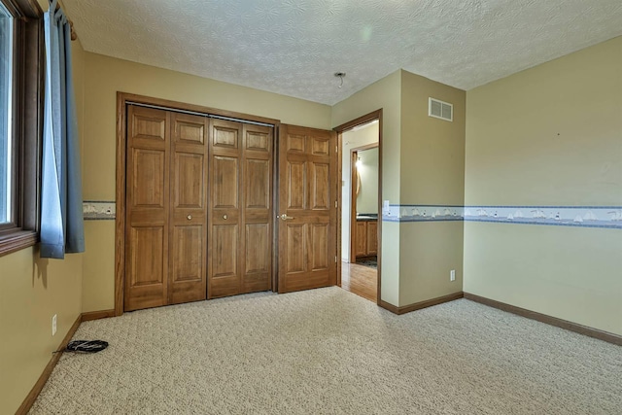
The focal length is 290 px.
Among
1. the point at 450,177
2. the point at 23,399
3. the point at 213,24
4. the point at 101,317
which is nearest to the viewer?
the point at 23,399

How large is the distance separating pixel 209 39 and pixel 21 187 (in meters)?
1.72

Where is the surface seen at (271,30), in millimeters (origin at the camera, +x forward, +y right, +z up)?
(2303, -317, 1423)

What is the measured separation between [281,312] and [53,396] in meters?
1.72

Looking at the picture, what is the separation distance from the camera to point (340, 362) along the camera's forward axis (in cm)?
199

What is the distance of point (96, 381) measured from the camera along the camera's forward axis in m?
1.74

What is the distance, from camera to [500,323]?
2.72 m

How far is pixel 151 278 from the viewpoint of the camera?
9.64 ft

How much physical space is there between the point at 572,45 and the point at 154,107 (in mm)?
3920

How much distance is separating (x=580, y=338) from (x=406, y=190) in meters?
1.90

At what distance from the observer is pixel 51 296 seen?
1873mm

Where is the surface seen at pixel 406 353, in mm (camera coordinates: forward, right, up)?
(2123, 710, -1081)

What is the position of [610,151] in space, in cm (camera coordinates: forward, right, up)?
(239, 251, 47)

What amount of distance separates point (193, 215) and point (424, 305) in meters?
2.69

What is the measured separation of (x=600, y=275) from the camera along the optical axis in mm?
2428

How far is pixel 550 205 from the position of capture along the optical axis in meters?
2.75

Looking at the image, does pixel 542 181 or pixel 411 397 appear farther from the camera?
pixel 542 181

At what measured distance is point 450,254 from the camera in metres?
3.37

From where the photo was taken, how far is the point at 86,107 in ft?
8.67

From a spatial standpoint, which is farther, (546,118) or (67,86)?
(546,118)

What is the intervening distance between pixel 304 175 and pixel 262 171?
539 mm

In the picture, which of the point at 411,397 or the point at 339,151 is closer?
the point at 411,397

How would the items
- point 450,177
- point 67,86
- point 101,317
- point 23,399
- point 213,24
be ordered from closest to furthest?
1. point 23,399
2. point 67,86
3. point 213,24
4. point 101,317
5. point 450,177
